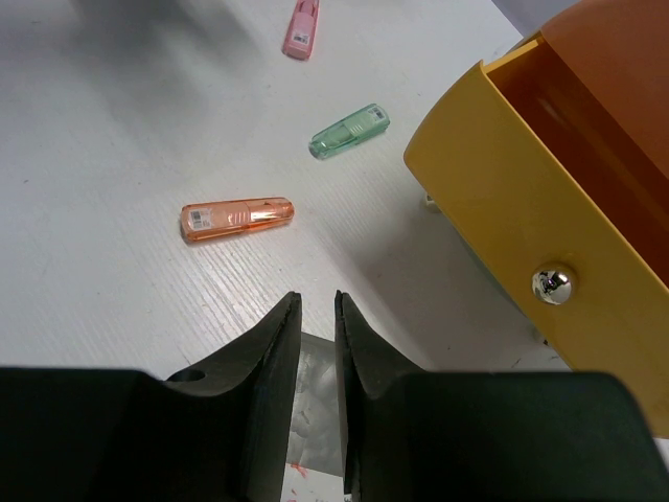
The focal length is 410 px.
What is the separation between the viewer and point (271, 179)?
0.339m

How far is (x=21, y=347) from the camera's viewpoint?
0.246 metres

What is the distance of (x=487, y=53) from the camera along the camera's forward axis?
0.487 meters

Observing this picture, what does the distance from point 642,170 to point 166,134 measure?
1.070 ft

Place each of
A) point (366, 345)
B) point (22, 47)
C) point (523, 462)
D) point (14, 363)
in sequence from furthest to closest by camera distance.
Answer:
point (22, 47)
point (14, 363)
point (366, 345)
point (523, 462)

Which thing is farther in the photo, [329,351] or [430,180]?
[329,351]

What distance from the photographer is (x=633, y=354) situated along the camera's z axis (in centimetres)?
20.7

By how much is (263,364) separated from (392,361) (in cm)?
2.7

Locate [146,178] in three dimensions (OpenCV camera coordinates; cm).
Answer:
(-14.2, -5.9, 30.7)

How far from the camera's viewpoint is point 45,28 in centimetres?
32.5

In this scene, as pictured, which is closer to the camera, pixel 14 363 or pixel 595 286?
pixel 595 286

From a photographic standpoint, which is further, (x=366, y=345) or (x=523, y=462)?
(x=366, y=345)

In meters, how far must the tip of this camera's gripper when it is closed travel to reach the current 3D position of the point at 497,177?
0.125

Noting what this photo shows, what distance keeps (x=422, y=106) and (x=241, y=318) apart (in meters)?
0.286

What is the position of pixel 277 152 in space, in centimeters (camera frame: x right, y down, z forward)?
(-4.9, -9.0, 35.0)

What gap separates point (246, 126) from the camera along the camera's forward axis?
35.0 cm

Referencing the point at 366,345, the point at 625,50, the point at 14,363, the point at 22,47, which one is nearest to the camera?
the point at 366,345

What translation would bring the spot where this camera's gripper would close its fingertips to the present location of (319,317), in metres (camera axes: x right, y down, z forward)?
(-0.005, 0.029, 0.161)

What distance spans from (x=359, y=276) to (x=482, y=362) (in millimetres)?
126

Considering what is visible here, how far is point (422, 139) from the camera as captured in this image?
23.9cm

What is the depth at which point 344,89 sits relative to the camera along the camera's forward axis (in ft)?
1.306

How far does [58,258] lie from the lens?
270 millimetres

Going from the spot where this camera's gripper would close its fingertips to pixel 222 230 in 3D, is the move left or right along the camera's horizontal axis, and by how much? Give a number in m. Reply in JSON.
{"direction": "left", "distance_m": 0.076}

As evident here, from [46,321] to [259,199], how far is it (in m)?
0.163

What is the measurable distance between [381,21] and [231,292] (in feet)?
1.142

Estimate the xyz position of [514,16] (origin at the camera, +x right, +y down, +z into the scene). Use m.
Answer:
(0.236, -0.316, 0.531)

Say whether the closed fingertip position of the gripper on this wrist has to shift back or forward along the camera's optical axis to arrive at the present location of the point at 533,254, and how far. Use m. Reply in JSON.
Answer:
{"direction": "forward", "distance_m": 0.070}
